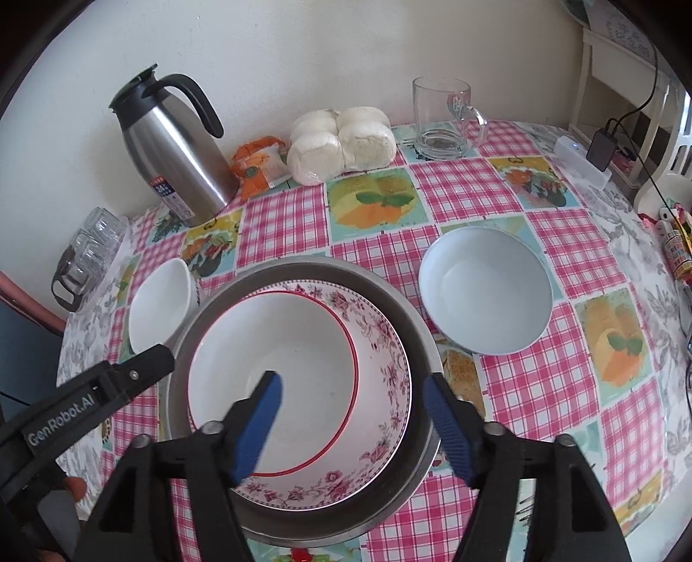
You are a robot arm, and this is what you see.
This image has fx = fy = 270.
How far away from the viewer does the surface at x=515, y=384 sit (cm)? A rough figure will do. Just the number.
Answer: 20
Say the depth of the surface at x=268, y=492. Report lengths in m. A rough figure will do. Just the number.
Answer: 0.15
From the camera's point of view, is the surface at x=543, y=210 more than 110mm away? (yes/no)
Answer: Yes
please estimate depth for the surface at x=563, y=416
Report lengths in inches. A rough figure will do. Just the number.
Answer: 7
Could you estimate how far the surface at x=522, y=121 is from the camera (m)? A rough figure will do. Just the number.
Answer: 0.39
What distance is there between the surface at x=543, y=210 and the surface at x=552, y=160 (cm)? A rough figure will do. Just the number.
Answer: 15
